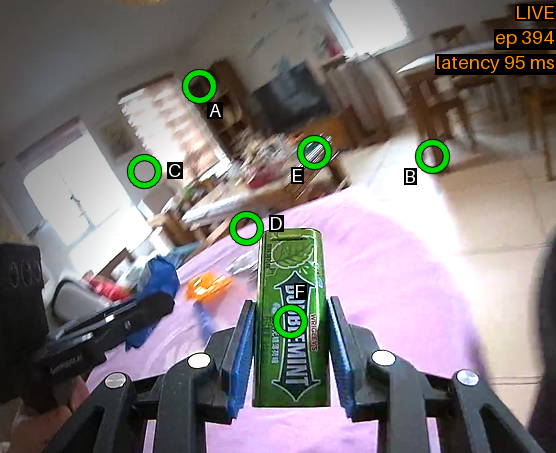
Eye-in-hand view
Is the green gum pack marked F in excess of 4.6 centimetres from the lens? Yes.
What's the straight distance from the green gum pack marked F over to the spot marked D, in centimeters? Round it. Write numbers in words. Forty-four centimetres.
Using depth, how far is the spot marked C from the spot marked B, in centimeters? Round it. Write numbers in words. Three hundred thirty-nine centimetres.
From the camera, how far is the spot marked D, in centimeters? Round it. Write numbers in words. Fifty-four centimetres.
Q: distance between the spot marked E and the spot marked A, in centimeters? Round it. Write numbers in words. Two hundred ninety-four centimetres.
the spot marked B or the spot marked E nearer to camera The spot marked B.
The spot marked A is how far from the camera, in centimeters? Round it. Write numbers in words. Three hundred ninety-five centimetres.
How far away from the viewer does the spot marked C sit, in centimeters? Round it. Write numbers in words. Three hundred forty-seven centimetres.
